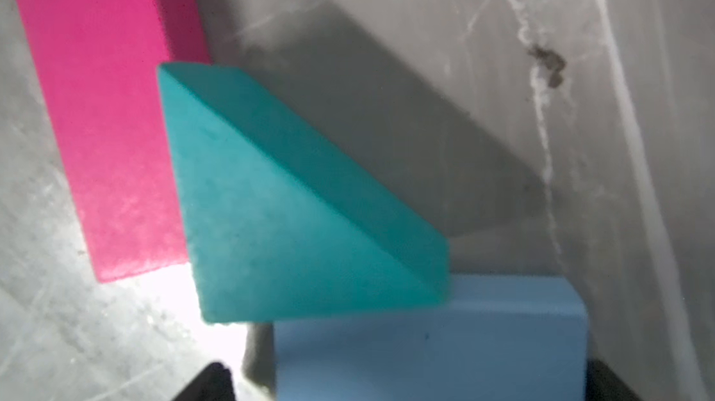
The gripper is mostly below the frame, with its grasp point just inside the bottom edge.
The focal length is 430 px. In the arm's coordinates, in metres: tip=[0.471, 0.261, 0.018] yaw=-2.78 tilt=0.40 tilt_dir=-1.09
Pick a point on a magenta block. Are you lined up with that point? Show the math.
Magenta block: at (110, 101)
Where the gripper would land: (402, 394)
Gap right in the image ≈ -0.054 m
Gap up in the image ≈ 0.059 m
Image right, in the arm's axes = (cos(yaw), sin(yaw)) = (cos(-2.78), sin(-2.78)) = (-0.935, -0.354)
Image up, in the arm's axes = (-sin(yaw), cos(yaw)) = (0.354, -0.935)
Move = gap right · image right + gap up · image up = -0.054 · (-0.935, -0.354) + 0.059 · (0.354, -0.935) = (0.071, -0.036) m
Target = tip + move = (0.471, 0.261) + (0.071, -0.036) = (0.542, 0.225) m
Distance to move = √(0.071² + (-0.036)²) = 0.080 m
Lined up (within 0.02 m)? 0.080 ≥ 0.02, so no
